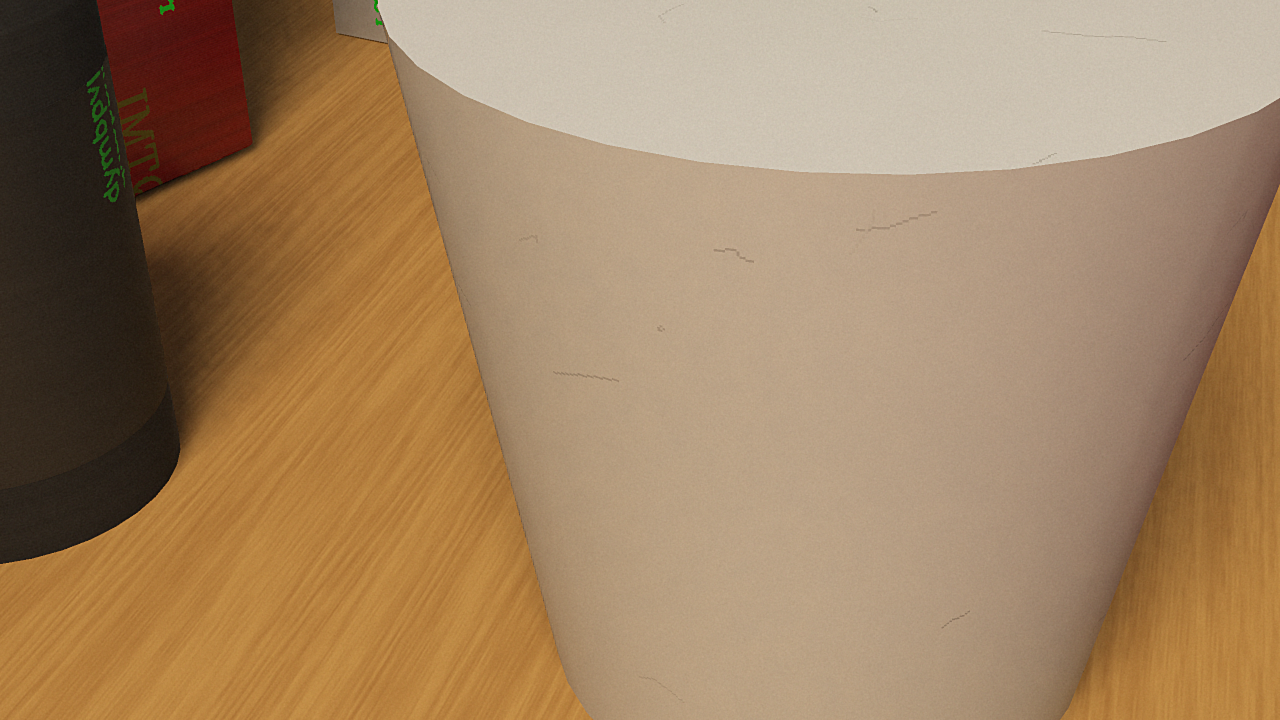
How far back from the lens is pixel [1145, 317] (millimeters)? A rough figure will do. 193
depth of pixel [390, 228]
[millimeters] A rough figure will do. 394
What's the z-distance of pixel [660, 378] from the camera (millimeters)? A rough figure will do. 195
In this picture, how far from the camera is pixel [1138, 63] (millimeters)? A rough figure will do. 193
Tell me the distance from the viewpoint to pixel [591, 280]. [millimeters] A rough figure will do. 191
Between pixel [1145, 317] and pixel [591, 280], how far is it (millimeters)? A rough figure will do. 62
